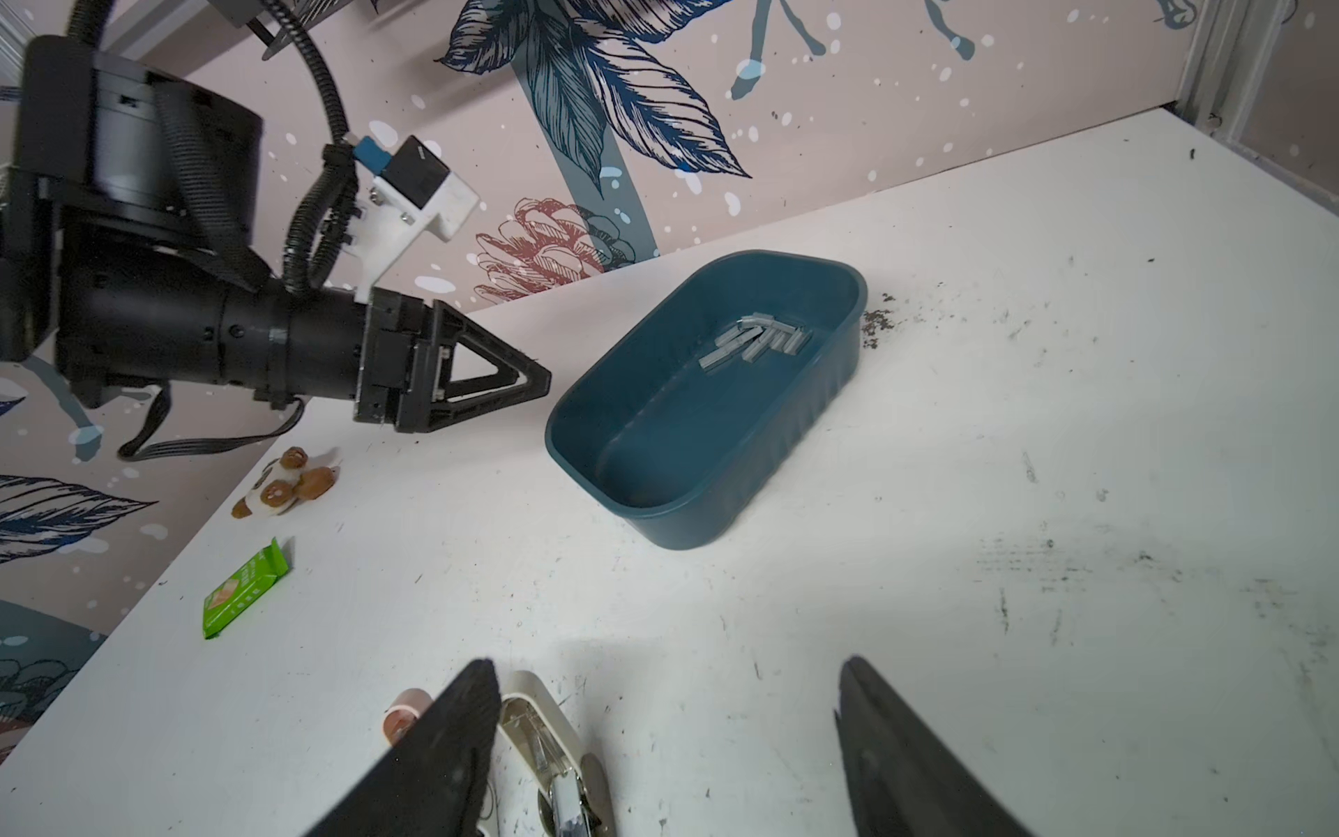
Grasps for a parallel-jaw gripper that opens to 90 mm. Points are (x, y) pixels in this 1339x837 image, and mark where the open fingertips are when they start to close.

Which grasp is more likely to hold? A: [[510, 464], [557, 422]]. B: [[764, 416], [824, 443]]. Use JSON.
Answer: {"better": "B", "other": "misses"}

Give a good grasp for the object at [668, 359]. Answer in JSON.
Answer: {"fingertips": [[572, 532], [624, 478]]}

